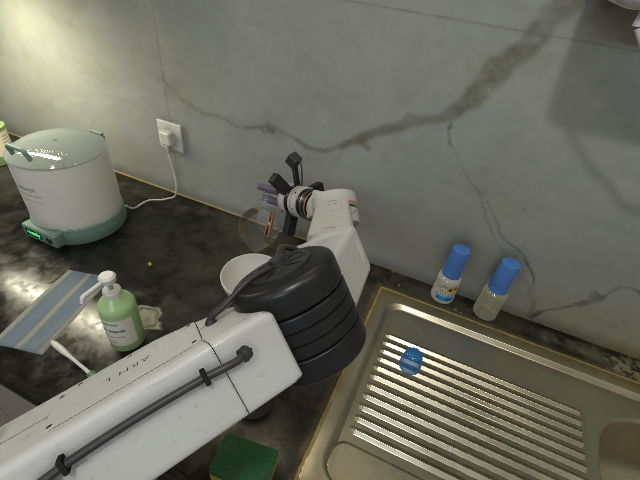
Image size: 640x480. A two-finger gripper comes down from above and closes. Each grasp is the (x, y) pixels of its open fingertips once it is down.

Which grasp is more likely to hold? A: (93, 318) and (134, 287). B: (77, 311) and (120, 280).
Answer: B

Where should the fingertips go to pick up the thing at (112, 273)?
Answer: [[75, 308], [124, 283]]

